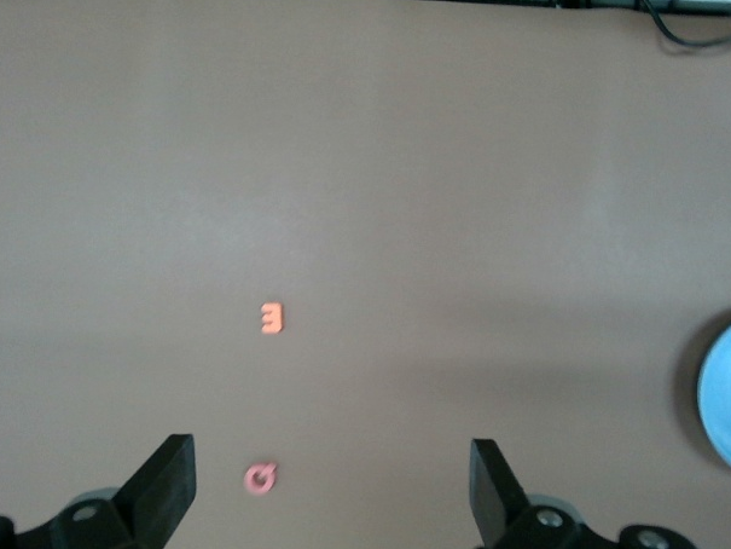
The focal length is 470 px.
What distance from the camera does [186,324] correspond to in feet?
1.768

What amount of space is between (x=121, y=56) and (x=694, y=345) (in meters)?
0.730

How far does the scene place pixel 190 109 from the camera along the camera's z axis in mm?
536

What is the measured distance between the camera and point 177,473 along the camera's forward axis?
13.6 cm

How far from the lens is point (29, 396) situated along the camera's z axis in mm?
546

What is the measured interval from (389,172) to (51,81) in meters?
0.406

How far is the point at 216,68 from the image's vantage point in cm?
53.5

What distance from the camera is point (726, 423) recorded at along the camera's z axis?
1.690 feet

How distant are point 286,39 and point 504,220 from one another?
1.049 feet

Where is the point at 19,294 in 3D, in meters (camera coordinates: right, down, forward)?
(-0.407, 0.024, 0.544)

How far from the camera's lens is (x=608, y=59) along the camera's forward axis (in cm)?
52.3

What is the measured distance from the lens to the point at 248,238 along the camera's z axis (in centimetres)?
53.6

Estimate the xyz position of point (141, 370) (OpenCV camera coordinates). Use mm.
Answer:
(-262, 113, 541)

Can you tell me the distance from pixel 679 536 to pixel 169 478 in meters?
0.127

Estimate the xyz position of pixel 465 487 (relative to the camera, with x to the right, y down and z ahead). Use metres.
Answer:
(0.115, 0.246, 0.532)

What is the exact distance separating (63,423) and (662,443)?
0.697m

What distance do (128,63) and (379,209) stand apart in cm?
33.5

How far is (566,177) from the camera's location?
525 millimetres
